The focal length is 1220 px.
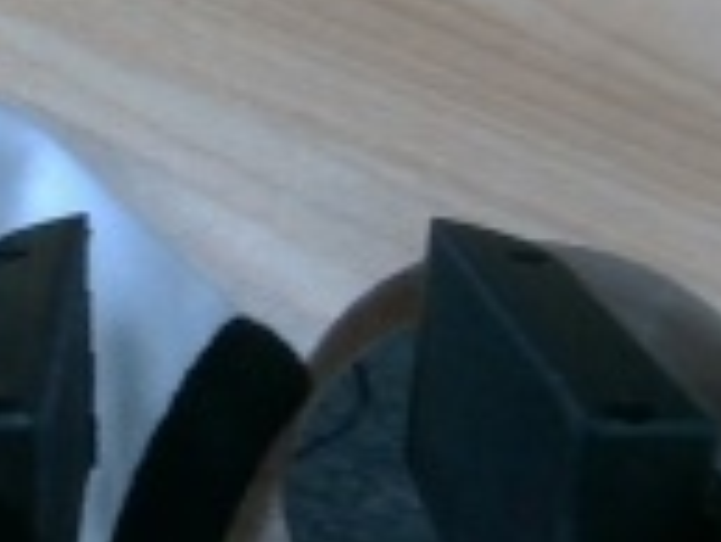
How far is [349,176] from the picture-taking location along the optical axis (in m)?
0.136

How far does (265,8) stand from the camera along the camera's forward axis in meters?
0.146

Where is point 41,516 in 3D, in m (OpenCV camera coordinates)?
(-0.019, 0.015, 0.070)

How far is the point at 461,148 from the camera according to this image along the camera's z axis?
0.453 feet

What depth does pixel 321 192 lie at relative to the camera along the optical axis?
13.5 centimetres

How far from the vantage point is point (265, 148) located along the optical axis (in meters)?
0.137

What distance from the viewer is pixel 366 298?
13.1cm

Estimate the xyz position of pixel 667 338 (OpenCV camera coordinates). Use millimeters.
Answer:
(30, 7, 129)

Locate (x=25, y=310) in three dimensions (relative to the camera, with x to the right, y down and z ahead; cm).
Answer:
(-2.3, 0.3, 8.0)

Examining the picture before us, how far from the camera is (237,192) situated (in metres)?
0.134

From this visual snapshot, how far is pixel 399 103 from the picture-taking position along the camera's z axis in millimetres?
140

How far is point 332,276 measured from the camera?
0.422 ft
